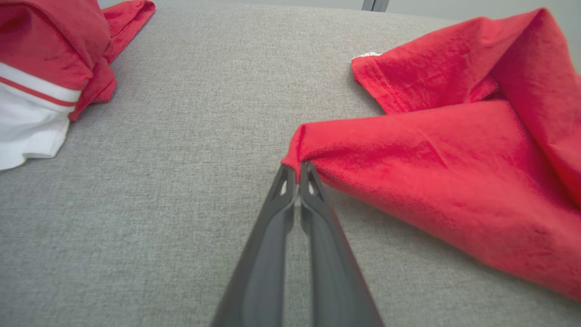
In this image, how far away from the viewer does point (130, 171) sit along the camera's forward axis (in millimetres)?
138

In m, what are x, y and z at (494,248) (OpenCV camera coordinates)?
(0.106, 0.048, 0.110)

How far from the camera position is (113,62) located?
201mm

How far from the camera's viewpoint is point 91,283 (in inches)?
4.17

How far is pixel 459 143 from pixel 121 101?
23.7 centimetres

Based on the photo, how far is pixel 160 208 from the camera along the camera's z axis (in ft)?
0.417

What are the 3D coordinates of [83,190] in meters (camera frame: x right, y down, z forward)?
(-0.125, 0.021, 0.130)

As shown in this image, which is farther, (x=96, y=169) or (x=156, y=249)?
(x=96, y=169)

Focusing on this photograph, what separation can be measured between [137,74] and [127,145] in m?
0.081

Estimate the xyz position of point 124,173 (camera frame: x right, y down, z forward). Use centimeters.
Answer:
(-10.4, 1.1, 13.7)

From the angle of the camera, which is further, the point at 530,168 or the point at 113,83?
the point at 113,83

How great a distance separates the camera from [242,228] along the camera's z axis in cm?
12.4

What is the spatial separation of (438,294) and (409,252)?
0.080ft

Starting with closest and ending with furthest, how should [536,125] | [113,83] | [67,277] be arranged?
[67,277], [536,125], [113,83]

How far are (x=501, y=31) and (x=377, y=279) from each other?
0.581ft

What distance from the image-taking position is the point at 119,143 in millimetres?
149

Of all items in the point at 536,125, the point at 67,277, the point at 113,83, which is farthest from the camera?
the point at 113,83

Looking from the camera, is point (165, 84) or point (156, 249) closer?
point (156, 249)

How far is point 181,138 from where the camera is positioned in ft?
0.505

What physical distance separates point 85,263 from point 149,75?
151 millimetres

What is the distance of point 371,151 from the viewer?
0.108 m

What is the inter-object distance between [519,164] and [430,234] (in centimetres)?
8.1

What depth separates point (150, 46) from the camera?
0.723ft
